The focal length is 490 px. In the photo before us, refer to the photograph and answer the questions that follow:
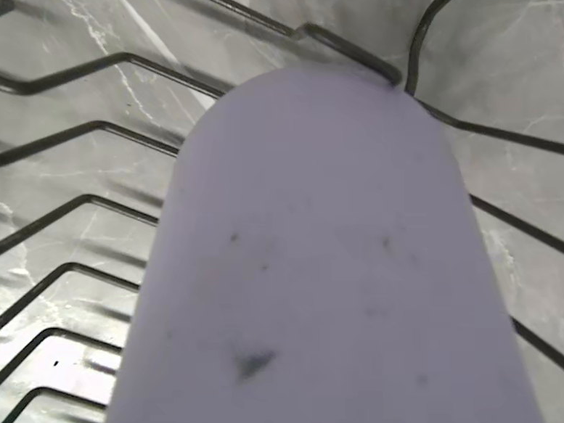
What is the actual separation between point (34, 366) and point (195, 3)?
15.9cm

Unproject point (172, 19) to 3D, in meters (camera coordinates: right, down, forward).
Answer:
(-0.040, -0.069, 0.186)

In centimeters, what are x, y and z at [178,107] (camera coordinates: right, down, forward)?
(-3.9, -3.9, 19.4)

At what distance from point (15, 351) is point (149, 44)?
135mm

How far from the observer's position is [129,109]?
0.194m

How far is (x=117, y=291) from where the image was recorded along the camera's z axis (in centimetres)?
21.4

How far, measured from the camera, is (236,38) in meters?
0.188

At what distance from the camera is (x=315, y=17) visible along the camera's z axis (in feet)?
0.609

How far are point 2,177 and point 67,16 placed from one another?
0.211 feet

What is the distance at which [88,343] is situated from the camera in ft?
0.722

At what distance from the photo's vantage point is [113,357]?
0.222 m

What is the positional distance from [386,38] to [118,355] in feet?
0.556

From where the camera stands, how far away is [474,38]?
0.188 m

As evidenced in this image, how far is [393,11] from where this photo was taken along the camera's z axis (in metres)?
0.185

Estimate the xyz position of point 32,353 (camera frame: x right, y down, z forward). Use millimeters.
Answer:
(-105, 56, 221)

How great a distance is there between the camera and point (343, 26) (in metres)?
0.186
